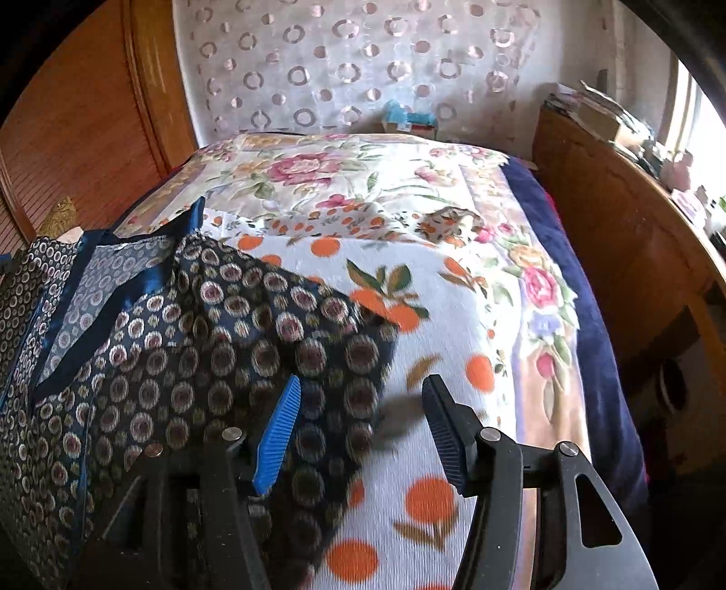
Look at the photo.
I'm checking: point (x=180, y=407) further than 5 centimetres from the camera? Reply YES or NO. YES
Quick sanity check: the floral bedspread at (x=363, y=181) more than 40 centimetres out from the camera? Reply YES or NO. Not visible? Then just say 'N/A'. YES
